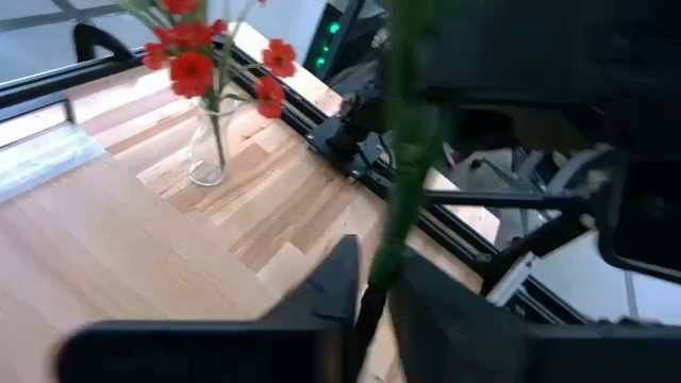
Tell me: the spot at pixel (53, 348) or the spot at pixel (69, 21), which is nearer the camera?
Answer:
the spot at pixel (53, 348)
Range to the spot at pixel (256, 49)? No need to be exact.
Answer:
77 centimeters
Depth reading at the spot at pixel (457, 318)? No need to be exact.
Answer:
6 centimeters
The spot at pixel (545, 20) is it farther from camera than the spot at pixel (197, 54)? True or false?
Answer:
false
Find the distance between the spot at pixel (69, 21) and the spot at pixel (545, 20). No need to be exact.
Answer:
236 centimeters
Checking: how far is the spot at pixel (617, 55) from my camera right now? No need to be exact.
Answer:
7 centimeters
